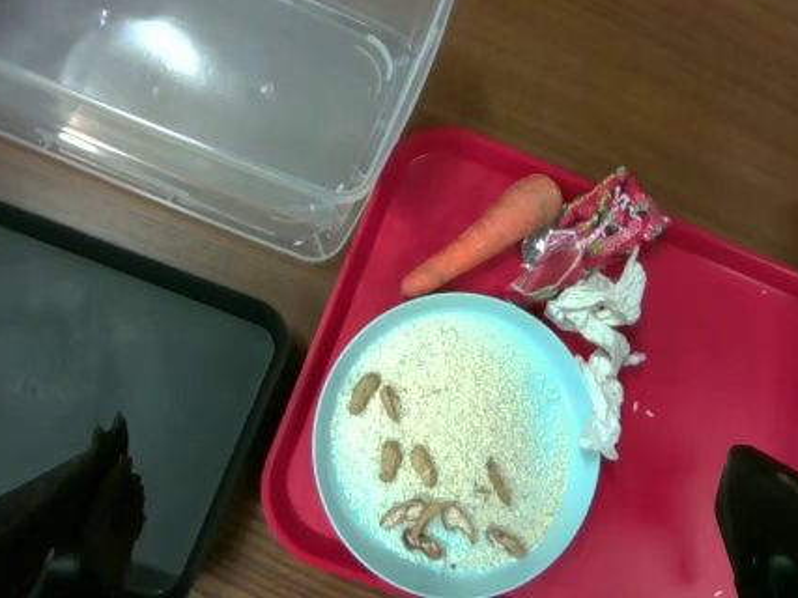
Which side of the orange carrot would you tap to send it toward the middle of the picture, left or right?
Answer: Right
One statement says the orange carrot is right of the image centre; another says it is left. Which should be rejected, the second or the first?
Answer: The second
